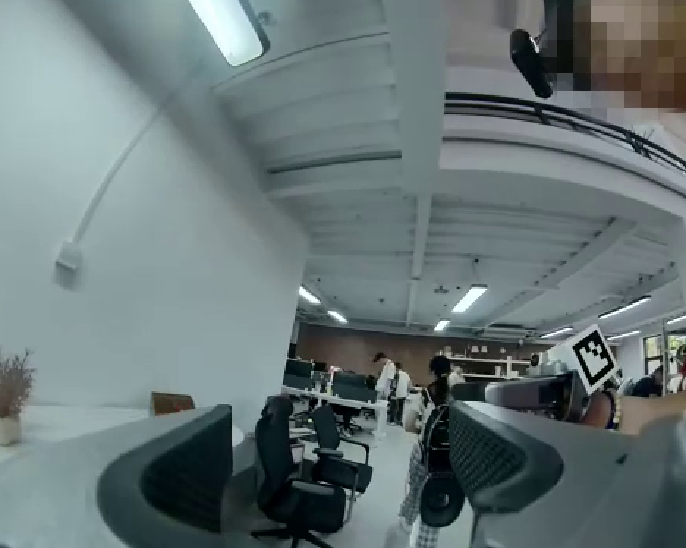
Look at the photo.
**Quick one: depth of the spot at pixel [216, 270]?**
about 131.9 cm

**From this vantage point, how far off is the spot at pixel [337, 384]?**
about 368.3 cm

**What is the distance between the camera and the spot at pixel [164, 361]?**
about 92.4 cm

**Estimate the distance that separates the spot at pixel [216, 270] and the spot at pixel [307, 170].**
about 107.3 cm

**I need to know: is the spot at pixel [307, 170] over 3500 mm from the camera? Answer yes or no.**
no

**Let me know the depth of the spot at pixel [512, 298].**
about 340.5 cm

